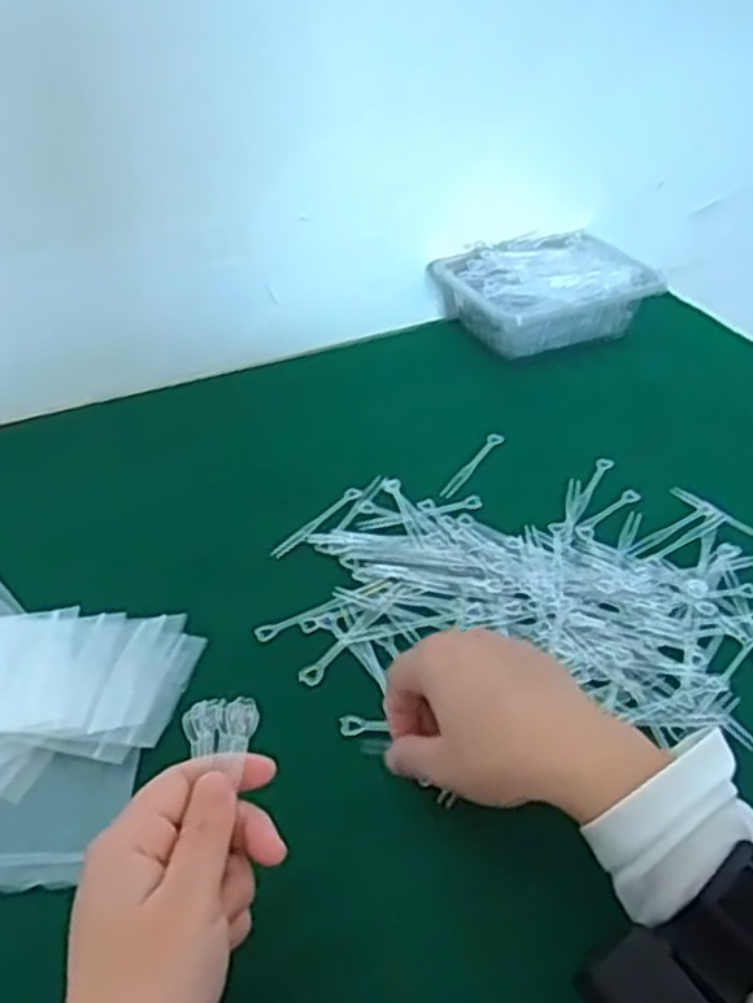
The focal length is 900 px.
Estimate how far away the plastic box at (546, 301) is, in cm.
82.0
